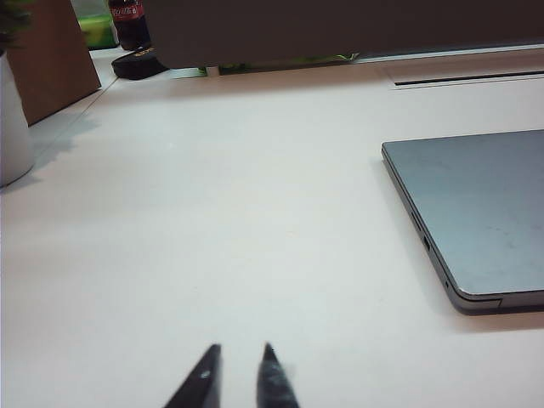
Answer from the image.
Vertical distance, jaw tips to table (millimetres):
143
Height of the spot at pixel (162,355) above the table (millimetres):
0
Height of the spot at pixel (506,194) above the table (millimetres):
20
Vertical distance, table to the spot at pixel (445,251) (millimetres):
19
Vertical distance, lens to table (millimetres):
228
